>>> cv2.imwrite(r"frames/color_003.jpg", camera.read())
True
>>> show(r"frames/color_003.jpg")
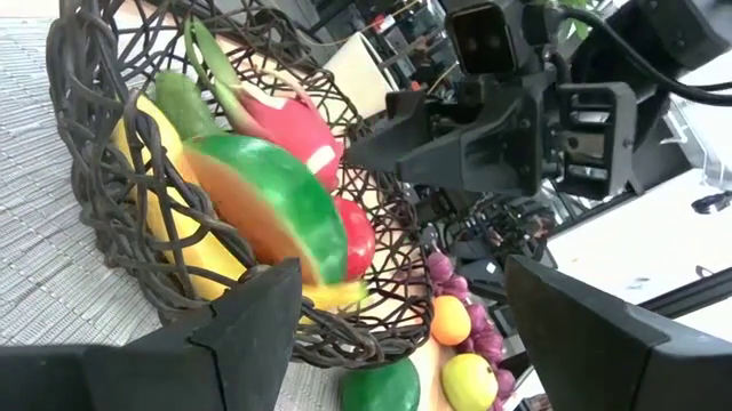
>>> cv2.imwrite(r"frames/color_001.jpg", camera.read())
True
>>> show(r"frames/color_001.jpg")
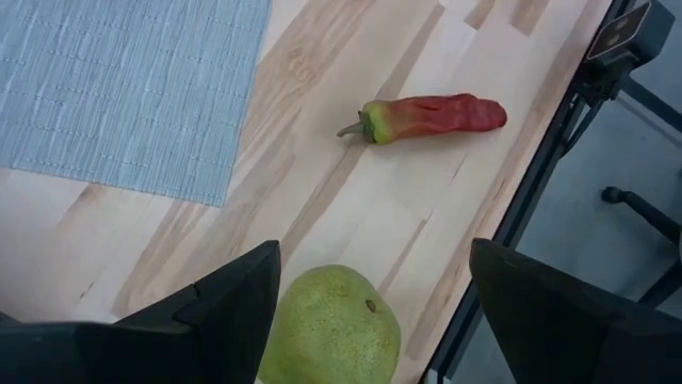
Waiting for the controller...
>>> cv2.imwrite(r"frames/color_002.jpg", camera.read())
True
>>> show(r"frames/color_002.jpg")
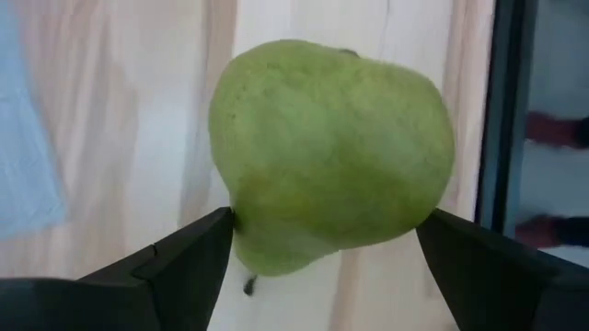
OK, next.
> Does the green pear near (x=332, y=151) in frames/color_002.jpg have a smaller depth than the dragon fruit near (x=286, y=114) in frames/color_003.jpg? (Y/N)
Y
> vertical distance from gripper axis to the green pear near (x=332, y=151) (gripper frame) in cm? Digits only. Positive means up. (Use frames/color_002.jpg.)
3.4
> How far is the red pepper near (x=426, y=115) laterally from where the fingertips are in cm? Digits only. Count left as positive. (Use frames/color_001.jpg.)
-5.1
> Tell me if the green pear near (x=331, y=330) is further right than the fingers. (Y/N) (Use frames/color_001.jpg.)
N
